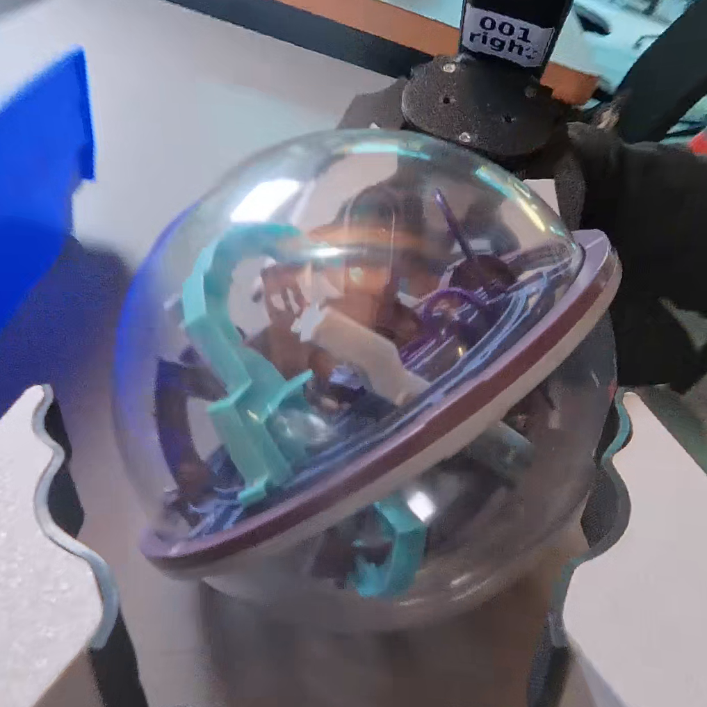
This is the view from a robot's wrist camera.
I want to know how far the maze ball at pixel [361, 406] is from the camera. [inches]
approx. 4.7 inches

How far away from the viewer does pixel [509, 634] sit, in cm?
approx. 22.2 centimeters

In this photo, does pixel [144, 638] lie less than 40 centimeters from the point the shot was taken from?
yes

